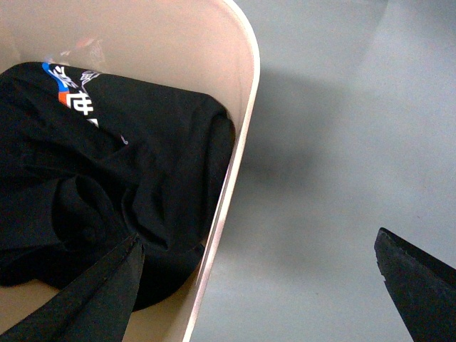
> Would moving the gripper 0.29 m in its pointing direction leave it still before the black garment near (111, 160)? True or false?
False.
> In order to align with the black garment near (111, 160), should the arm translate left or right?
left
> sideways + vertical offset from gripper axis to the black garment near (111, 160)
Left: 0.141 m / down: 0.077 m.
